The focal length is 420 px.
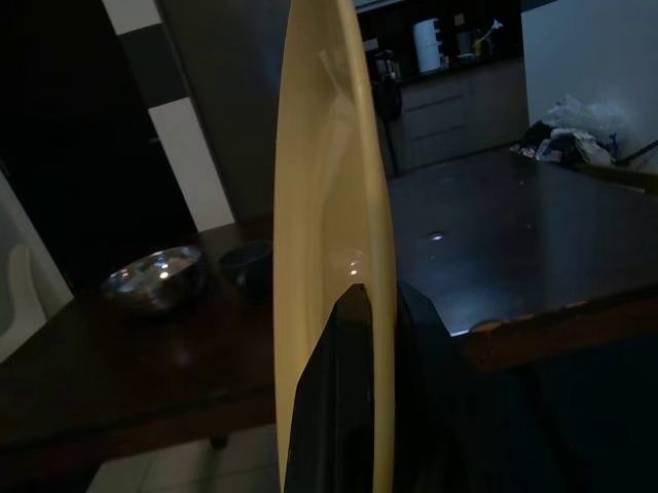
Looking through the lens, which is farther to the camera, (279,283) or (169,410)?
(169,410)

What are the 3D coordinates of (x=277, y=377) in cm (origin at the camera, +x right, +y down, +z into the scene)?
(-2.6, 6.8, 20.4)

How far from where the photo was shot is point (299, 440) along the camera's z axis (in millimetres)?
67

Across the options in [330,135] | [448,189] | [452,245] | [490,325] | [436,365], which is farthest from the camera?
[448,189]

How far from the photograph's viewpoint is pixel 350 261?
0.491 ft

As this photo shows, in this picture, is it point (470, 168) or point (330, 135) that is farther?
point (470, 168)

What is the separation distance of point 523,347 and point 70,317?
2.490 ft

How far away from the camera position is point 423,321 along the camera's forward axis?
7.8 cm

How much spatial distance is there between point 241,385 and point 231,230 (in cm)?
56.3

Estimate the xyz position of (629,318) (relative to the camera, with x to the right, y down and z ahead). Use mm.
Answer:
(280, 75, 388)

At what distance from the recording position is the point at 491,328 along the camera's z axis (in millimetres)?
383

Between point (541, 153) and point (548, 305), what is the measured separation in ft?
4.63

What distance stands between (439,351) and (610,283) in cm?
40.9

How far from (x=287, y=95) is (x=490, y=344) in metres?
0.31

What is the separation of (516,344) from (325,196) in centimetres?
30.2

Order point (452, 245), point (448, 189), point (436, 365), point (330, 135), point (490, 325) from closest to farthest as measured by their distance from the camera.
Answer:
1. point (436, 365)
2. point (330, 135)
3. point (490, 325)
4. point (452, 245)
5. point (448, 189)

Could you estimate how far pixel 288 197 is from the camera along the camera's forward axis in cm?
20.4

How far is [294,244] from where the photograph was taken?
20.7 centimetres

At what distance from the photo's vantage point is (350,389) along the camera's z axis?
0.07m

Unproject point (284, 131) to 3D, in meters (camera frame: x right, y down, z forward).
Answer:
(-0.021, -0.049, 0.191)

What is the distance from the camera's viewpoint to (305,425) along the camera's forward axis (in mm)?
67

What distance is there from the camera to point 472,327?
391 millimetres
